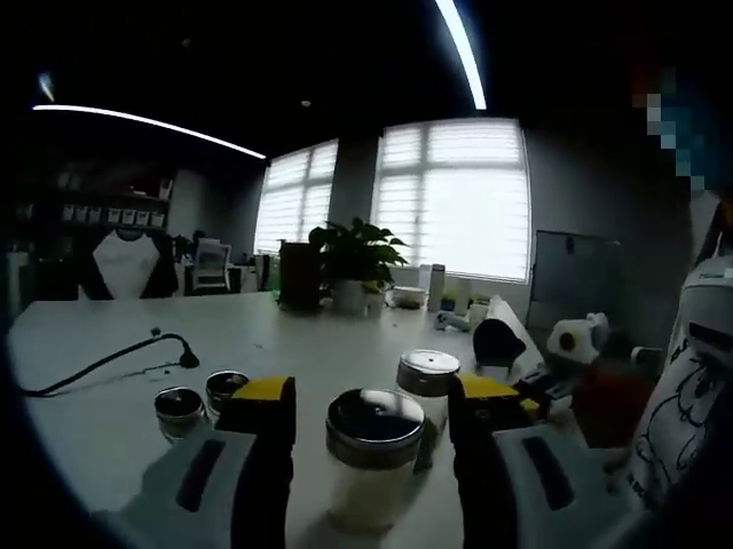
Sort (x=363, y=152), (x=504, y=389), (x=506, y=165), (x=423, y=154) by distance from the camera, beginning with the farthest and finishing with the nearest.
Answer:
(x=363, y=152), (x=423, y=154), (x=506, y=165), (x=504, y=389)

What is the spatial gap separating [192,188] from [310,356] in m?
5.259

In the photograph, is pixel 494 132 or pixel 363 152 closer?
pixel 494 132

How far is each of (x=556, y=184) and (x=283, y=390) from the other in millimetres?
2632

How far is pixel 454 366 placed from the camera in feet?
0.609

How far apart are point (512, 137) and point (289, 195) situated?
10.822ft

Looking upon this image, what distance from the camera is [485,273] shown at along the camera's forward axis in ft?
7.197

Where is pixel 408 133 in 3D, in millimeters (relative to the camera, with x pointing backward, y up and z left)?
(-2599, 1707, -426)

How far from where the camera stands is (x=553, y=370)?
0.242m

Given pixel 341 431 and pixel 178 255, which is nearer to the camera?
pixel 341 431

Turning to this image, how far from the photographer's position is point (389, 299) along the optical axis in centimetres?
129.5

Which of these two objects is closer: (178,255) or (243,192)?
(178,255)

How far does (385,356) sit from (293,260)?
60.1cm

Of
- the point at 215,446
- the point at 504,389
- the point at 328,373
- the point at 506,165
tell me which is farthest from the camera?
the point at 506,165

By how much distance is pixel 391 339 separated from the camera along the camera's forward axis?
651mm

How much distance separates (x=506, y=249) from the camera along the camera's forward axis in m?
2.085

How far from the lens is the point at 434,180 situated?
2449 millimetres

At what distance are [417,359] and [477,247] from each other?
2282 millimetres

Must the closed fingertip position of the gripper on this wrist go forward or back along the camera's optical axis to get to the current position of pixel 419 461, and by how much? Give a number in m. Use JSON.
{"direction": "forward", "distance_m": 0.058}

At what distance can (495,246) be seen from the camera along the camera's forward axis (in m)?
2.142

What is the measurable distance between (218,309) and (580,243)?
2.451 metres

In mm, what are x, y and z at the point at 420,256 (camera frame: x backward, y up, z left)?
(-2532, 158, -503)

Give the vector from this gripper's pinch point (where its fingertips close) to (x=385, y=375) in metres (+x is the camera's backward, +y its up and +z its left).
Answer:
(-0.294, -0.143, -0.024)

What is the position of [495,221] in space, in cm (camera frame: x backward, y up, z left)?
(-213.6, 49.9, -120.5)

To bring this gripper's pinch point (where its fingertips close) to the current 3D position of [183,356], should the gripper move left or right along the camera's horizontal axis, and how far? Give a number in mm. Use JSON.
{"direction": "left", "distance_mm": 321}

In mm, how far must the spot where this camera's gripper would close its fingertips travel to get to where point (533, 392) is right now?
239

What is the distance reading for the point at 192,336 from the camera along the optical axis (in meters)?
0.422
